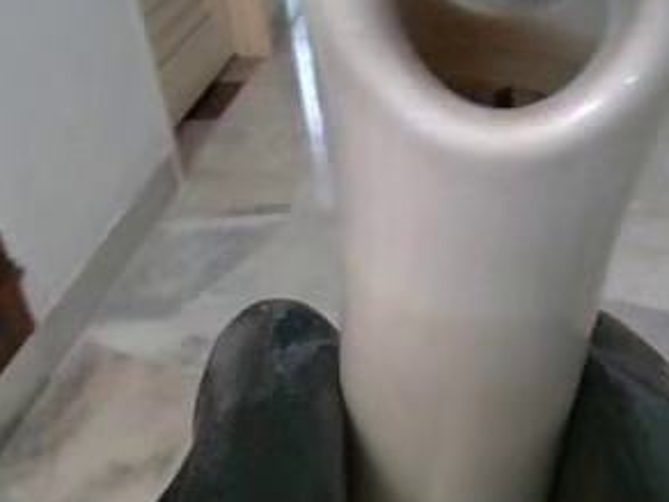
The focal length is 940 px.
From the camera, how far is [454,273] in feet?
0.21

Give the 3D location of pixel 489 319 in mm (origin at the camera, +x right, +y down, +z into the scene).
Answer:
(11, 5, 68)

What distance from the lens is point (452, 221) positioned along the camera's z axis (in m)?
0.06

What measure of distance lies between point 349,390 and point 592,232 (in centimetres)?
2.5

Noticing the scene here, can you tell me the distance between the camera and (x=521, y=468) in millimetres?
79

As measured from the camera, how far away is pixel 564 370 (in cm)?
7.5

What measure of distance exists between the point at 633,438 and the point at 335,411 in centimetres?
2.5

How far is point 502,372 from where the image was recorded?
7.1 cm

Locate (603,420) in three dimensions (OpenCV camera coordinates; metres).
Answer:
(0.023, 0.014, 0.078)

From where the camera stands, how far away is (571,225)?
2.54 inches

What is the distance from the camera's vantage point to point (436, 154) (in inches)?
2.41

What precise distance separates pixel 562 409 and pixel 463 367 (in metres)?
0.01

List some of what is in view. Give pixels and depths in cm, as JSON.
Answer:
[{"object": "broom handle", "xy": [482, 218], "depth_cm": 6.3}]

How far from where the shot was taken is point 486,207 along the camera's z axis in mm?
62

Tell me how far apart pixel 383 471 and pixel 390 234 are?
0.080 ft
